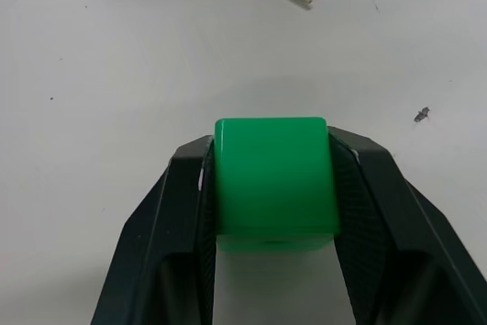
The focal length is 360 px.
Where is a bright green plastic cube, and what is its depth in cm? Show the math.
Position in the image: (272, 173)
Opposite edges: (217, 186), (333, 180)
Size in pixels = √((333 − 217)² + (186 − 180)²) = 116 px
Real size ≈ 2.6 cm
Depth = focal length × real size ÷ size in pixels = 360 × 2.6 ÷ 116 = 8.1 cm
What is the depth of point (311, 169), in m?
0.080
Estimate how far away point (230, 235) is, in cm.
7.6
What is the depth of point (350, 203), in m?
0.071
